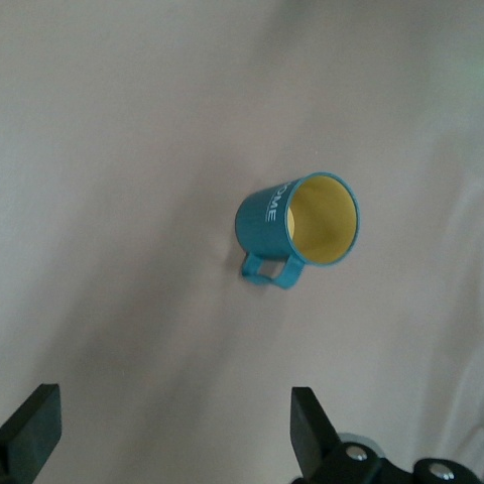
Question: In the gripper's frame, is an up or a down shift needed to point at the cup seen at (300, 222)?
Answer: up

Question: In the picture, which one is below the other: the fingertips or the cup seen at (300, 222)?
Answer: the fingertips

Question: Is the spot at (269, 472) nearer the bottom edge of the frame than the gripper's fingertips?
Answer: yes

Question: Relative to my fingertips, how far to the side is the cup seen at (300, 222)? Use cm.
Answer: right 11.3 centimetres

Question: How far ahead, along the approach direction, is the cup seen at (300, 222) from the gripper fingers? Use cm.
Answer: about 24.8 centimetres

